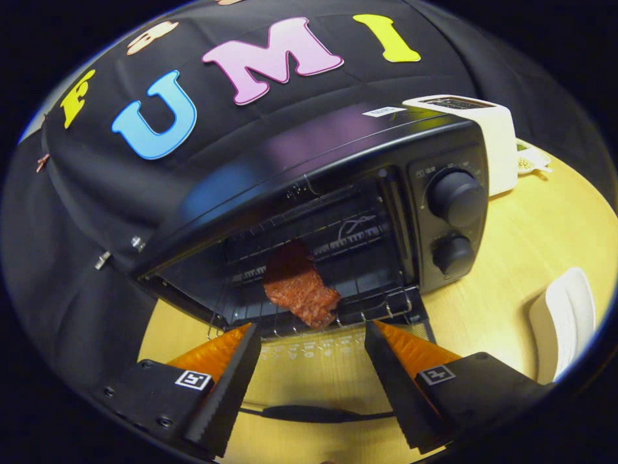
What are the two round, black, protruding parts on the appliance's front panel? Control knobs
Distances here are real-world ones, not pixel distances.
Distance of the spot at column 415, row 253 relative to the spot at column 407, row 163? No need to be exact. 0.08 metres
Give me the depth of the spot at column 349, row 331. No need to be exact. 0.20 metres
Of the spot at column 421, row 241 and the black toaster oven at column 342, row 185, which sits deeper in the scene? the spot at column 421, row 241
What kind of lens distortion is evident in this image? Strong fisheye distortion
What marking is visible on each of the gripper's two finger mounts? Each one bears a square black-and-white fiducial marker.
